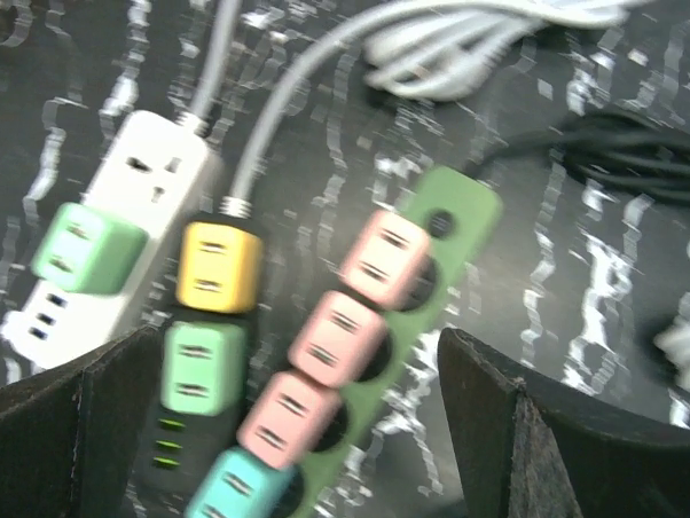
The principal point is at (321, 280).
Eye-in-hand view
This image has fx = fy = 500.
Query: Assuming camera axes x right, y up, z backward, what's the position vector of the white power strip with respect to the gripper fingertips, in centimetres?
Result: (-8.4, 8.1, -13.5)
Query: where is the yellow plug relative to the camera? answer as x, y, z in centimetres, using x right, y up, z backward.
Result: (-4.8, 1.5, -23.7)
